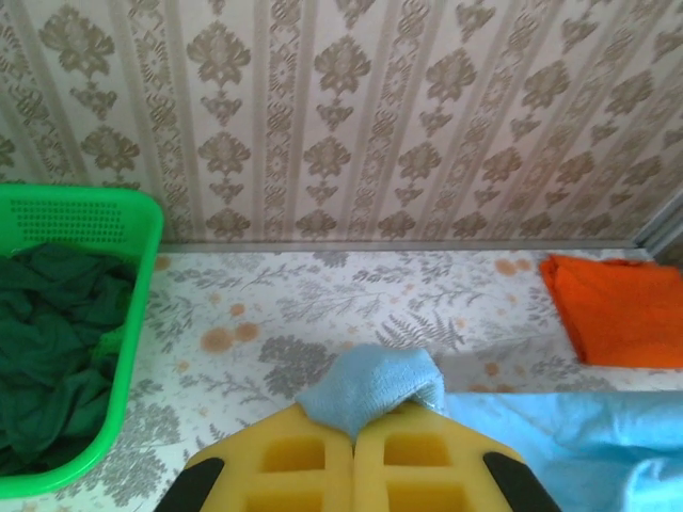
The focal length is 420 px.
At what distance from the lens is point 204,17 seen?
16.91 inches

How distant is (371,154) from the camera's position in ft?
1.969

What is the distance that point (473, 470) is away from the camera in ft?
0.192

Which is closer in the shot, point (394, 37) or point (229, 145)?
point (394, 37)

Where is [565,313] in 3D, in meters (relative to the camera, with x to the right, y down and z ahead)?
(0.361, 0.093, 0.678)

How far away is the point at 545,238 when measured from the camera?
0.829 meters

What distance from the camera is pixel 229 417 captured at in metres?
0.497

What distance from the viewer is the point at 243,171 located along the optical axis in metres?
0.589

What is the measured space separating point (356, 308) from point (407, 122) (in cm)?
27.8

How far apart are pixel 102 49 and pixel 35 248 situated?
0.888 feet

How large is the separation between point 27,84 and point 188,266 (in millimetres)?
290

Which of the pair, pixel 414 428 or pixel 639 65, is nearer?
pixel 414 428

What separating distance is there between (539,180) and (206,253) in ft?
1.835

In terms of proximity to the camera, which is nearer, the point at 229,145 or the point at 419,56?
the point at 419,56

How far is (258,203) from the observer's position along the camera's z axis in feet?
2.096

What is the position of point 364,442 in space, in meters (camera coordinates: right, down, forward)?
(0.003, 0.030, 0.067)

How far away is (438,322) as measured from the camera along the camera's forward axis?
2.085ft
